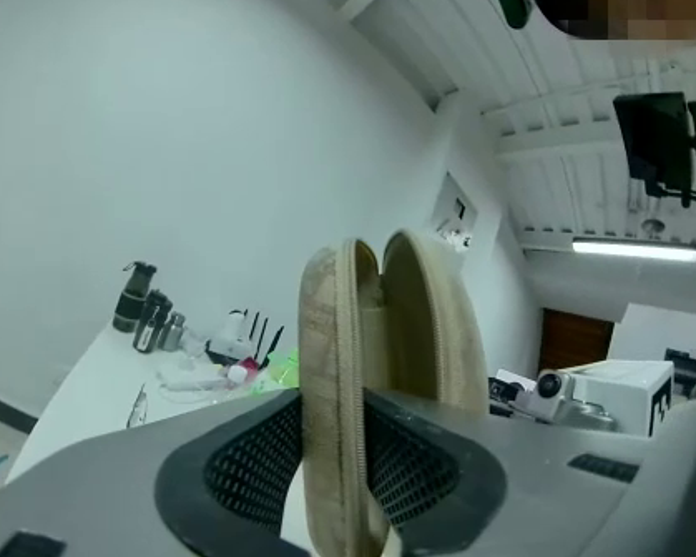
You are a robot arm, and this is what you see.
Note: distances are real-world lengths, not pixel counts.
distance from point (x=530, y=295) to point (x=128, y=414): 4.8 m
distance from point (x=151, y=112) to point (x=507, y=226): 3.4 m
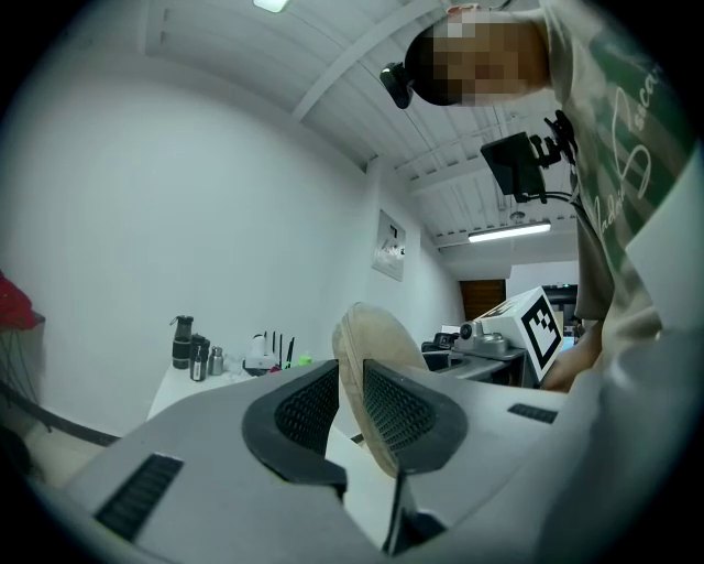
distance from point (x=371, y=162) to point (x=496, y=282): 4.9 m
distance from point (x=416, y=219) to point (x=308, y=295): 1.7 m
